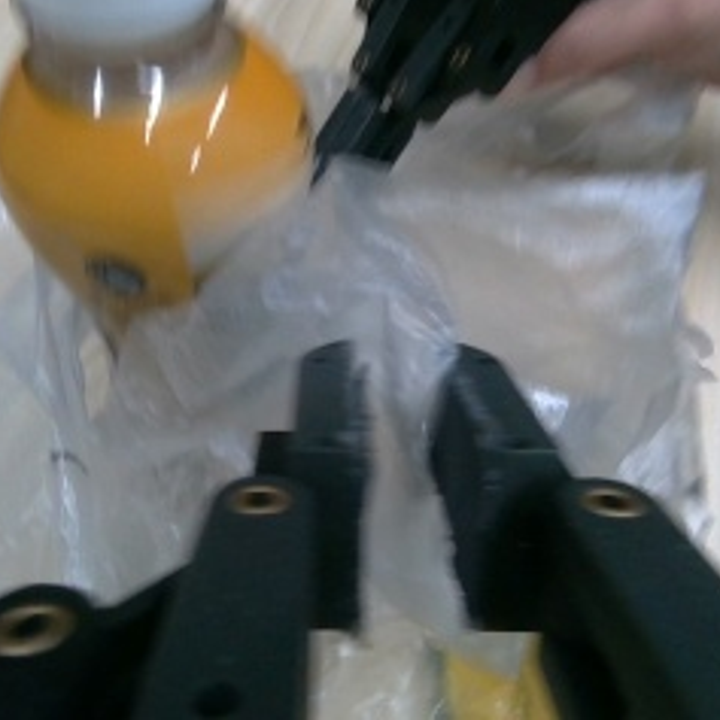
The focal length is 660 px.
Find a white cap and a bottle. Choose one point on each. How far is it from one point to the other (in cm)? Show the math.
White cap: pixel (107, 22), depth ≈ 8.9 cm
Bottle: pixel (150, 132), depth ≈ 10.1 cm
Offset across the image ≈ 1.2 cm
Depth offset = 10.1 - 8.9 = 1.2 cm
Distance = √(offset across the image² + depth offset²) = √(1.2² + 1.2²) = 1.7 cm
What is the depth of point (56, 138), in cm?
10.2
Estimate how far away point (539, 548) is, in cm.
7.6
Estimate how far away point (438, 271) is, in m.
0.114
